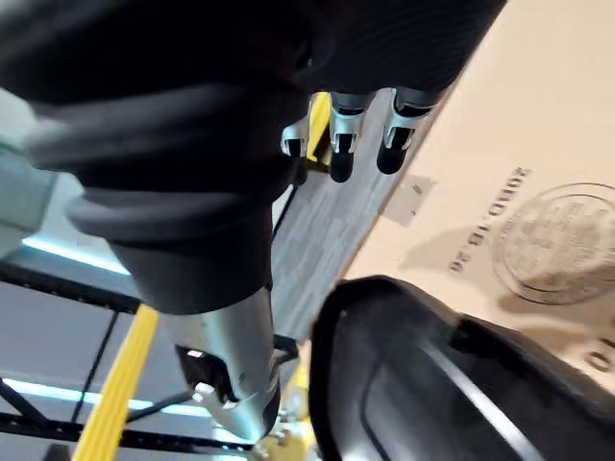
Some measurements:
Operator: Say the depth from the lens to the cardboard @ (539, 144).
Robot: I'd say 16.5 cm.
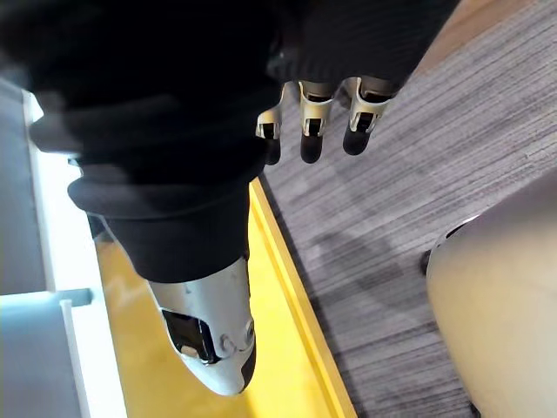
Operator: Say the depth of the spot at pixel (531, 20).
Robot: I'd say 54.0 cm.
